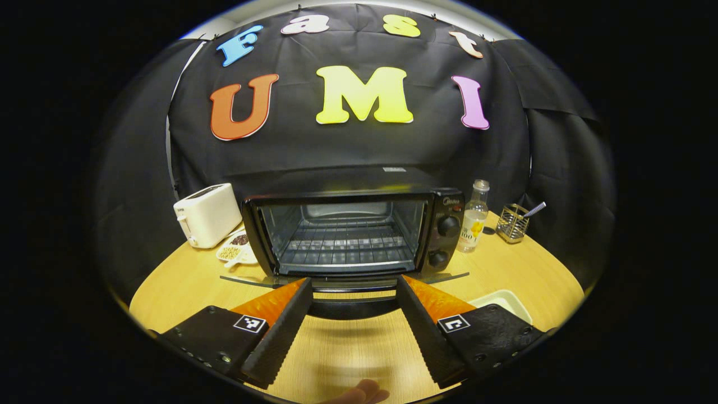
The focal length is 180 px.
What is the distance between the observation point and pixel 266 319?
0.07 m

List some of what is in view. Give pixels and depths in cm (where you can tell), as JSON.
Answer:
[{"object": "electric oven", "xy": [353, 232], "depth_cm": 41.0}, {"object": "worktop", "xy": [185, 285]}]

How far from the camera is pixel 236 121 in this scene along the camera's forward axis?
470 millimetres

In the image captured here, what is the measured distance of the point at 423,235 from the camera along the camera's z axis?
0.811ft

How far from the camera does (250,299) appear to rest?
0.24 m

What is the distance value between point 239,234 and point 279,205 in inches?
13.44

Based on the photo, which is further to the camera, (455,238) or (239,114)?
(239,114)

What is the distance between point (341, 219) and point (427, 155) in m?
0.38

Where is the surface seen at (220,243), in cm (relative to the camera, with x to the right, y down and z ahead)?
(-39.8, 12.5, 40.1)

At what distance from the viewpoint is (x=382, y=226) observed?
0.43 meters

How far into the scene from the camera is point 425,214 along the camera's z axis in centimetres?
23.4

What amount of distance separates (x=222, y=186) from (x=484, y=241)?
2.570 ft

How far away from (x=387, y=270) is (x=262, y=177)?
525mm

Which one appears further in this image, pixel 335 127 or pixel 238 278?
pixel 335 127

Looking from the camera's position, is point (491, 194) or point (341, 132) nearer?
point (341, 132)

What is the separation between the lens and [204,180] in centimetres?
52.2

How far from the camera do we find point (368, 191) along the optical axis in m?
0.22

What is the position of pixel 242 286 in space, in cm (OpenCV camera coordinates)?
(-22.7, 18.1, 26.7)
